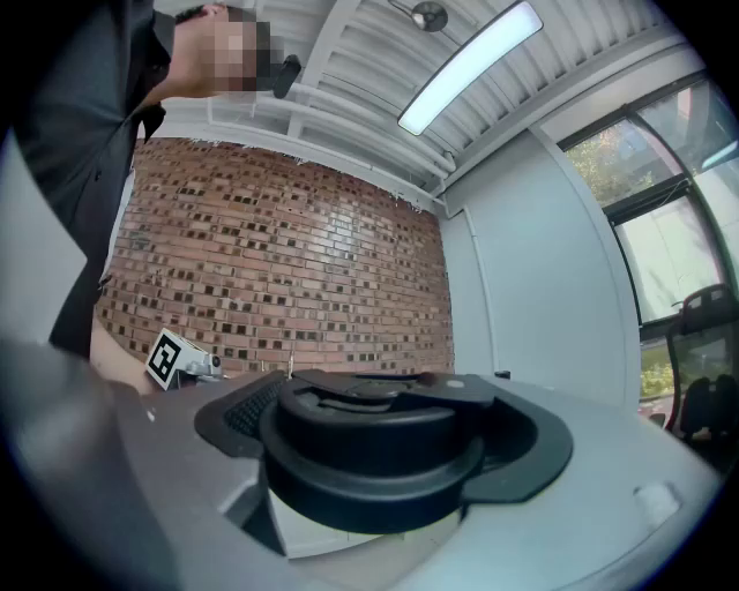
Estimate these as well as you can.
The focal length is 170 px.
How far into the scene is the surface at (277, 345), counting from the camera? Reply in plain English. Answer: Relative to the camera, the surface at (277, 345) sits at a depth of 84.0 cm.
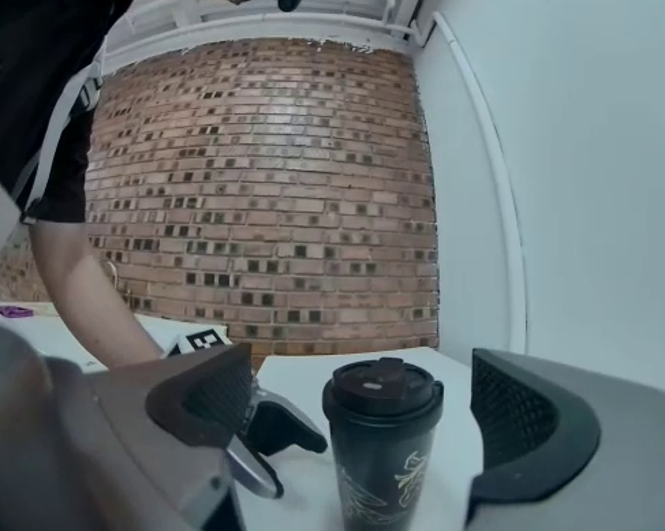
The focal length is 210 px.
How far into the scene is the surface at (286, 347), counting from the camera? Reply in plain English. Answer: Relative to the camera, the surface at (286, 347) sits at a depth of 74.1 cm.
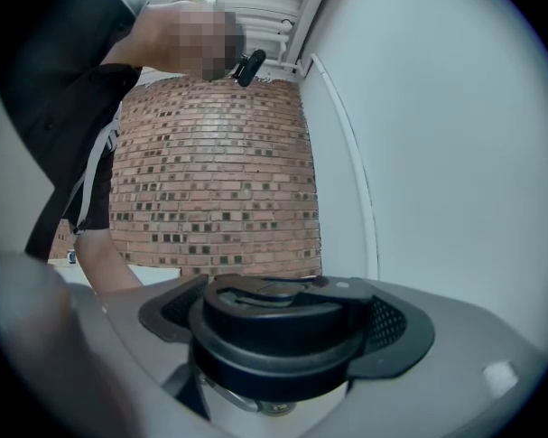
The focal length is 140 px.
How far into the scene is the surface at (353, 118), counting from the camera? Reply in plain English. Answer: Relative to the camera, the surface at (353, 118) sits at a depth of 47.5 cm.
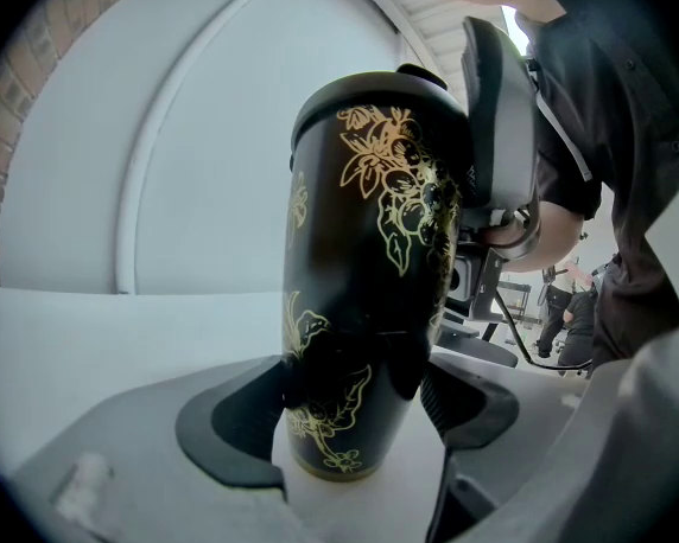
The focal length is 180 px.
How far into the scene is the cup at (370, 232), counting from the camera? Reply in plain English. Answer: Relative to the camera, the cup at (370, 232) sits at a depth of 6.3 cm.
